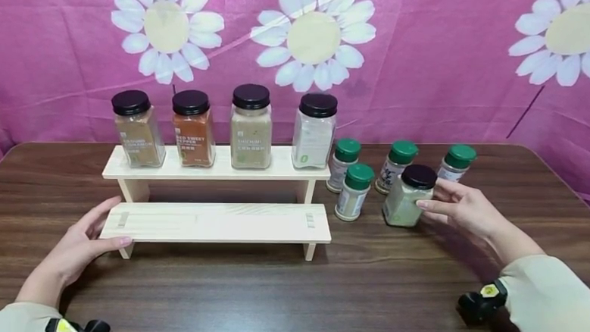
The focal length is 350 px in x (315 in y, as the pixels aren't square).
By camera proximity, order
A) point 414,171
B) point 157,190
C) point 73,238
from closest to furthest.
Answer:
point 73,238
point 414,171
point 157,190

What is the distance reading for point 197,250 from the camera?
1.552 feet

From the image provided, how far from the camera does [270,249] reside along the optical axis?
492 mm

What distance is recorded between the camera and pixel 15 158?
57.8 cm

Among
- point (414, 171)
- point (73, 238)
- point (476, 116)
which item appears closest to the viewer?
point (73, 238)

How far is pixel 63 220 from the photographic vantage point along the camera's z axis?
0.492 metres

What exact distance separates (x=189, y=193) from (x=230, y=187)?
0.072 m

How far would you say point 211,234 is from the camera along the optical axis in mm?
442

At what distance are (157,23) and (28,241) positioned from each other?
0.407m

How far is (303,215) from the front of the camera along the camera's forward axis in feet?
1.571

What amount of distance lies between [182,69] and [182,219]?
0.272 meters

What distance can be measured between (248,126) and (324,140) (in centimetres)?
9.4

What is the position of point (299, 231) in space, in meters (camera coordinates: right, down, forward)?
(0.005, 0.094, 0.457)

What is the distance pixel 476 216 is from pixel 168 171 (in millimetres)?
387

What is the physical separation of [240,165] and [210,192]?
0.140 m

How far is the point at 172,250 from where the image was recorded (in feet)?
1.541

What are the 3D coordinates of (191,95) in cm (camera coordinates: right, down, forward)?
(-11.9, -9.0, 39.1)

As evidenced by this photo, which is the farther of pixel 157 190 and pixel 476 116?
pixel 476 116

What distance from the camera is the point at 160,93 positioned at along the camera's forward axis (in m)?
0.574

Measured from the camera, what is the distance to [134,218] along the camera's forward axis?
0.441 meters

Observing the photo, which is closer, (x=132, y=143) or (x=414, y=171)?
(x=132, y=143)

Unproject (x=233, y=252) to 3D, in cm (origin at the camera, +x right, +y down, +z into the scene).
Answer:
(-8.6, 13.5, 48.0)

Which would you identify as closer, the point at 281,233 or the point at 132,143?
the point at 132,143
